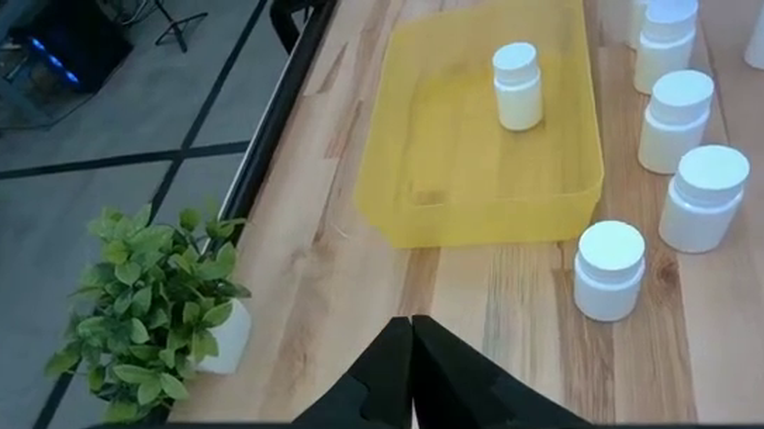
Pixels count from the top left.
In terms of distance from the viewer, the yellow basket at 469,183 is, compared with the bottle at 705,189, farther.
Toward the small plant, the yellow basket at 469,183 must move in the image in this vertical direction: down.
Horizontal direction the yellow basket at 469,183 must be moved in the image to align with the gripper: left.
